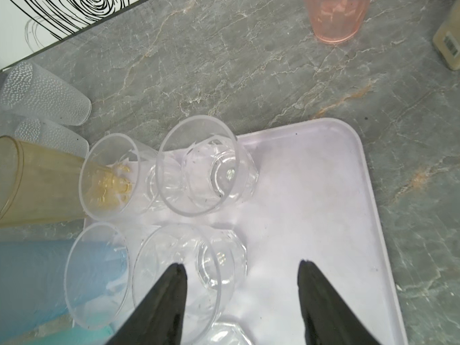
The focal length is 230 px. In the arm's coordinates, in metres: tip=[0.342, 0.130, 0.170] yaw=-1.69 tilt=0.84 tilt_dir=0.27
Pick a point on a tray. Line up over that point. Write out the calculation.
Tray: pixel (309, 215)
Going straight down, the gripper lands at: (297, 239)
Error right in the picture ≈ 0.013 m
Error up in the picture ≈ 0.023 m
Picture right, in the arm's axes = (cos(yaw), sin(yaw)) = (cos(-1.69), sin(-1.69)) = (-0.119, -0.993)
Picture up, in the arm's axes = (-sin(yaw), cos(yaw)) = (0.993, -0.119)
Move = error right · picture right + error up · picture up = 0.013 · (-0.119, -0.993) + 0.023 · (0.993, -0.119) = (0.021, -0.016) m
New position = tip + move = (0.342, 0.130) + (0.021, -0.016) = (0.363, 0.114) m
Length of the move = √(0.021² + (-0.016)²) = 0.026 m
Lined up to begin with (within 0.02 m)? 0.026 ≥ 0.02, so no
